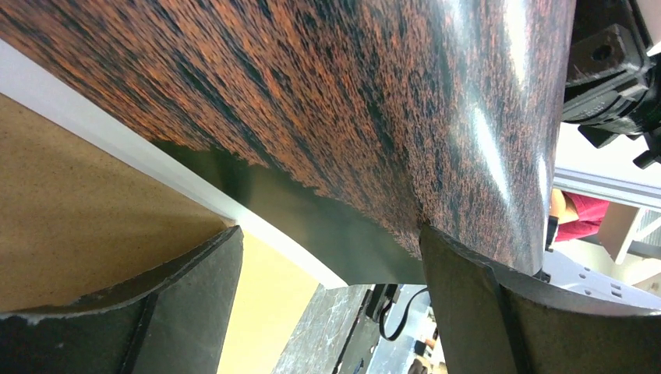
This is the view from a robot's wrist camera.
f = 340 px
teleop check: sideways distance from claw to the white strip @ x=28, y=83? Maybe 68 mm left.
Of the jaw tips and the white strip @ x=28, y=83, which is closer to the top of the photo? The white strip @ x=28, y=83 is closer to the top edge than the jaw tips.
